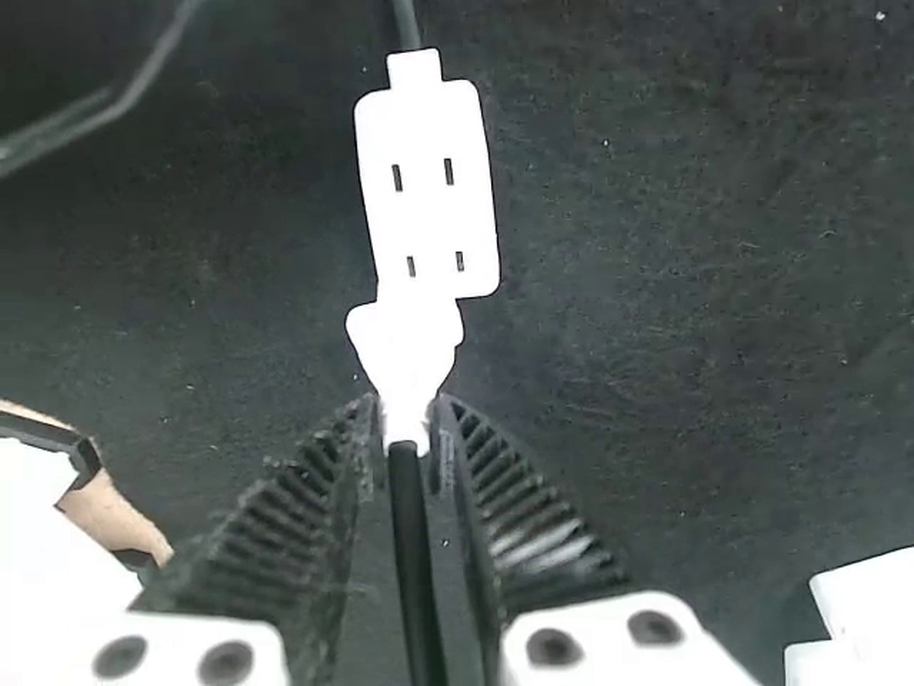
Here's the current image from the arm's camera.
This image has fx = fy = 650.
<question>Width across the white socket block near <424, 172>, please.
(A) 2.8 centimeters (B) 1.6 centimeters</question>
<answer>A</answer>
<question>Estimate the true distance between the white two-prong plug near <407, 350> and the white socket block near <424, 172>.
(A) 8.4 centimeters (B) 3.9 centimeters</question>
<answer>B</answer>
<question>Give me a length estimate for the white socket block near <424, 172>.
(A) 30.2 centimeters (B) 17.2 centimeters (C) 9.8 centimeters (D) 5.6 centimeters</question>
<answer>D</answer>
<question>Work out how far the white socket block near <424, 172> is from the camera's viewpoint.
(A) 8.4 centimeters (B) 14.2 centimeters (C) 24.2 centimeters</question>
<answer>B</answer>
